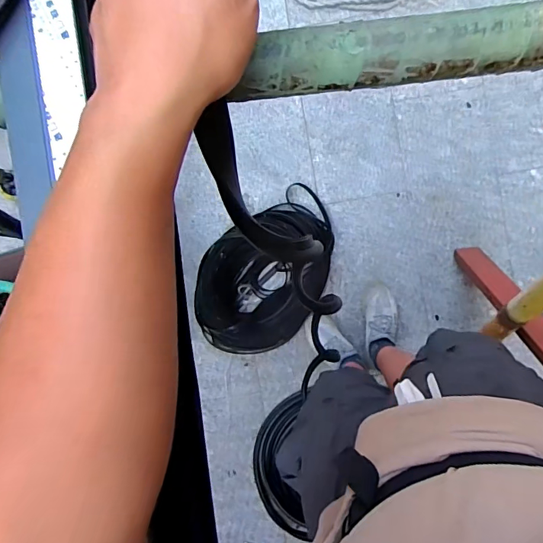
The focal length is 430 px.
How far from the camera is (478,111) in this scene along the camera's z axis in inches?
53.33

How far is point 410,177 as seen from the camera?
1.374 metres

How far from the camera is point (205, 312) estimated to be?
134.9 centimetres

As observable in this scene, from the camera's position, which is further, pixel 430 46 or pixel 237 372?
pixel 237 372

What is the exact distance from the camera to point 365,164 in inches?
54.81

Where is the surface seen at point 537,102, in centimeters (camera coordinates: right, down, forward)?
(85.5, -54.1, 133.4)

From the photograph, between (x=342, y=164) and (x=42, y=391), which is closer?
(x=42, y=391)

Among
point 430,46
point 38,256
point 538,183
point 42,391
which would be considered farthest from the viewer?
point 538,183

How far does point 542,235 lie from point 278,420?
3.461 ft

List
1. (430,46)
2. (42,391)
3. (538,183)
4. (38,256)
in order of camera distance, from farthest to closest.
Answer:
(538,183) → (430,46) → (38,256) → (42,391)

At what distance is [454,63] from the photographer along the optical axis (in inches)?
12.93

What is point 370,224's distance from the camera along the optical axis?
4.558ft

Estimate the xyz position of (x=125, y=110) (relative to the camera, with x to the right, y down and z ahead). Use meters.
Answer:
(-0.073, -0.080, 0.213)

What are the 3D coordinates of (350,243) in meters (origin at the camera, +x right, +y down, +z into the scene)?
(0.260, -0.094, 1.394)

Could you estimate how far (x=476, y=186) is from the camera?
4.467ft

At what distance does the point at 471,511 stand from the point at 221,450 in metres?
1.259

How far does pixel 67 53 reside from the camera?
0.258m

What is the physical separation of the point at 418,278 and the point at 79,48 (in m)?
1.297

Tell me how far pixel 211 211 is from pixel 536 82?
111.5 centimetres

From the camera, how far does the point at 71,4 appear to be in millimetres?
258

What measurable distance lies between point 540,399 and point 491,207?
0.947m

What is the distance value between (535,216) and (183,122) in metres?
1.449
